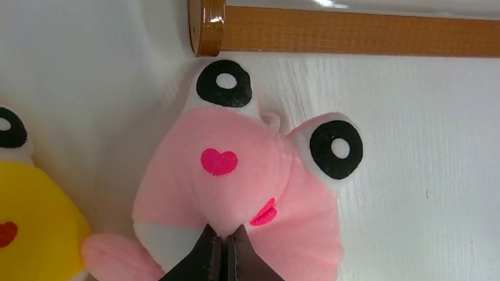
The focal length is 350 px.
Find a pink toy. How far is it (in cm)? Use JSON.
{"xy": [224, 171], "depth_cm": 14.0}
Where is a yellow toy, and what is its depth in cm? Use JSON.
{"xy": [11, 232], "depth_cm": 12.8}
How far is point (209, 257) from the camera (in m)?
0.102
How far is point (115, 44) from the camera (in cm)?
17.4
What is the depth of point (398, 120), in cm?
22.4
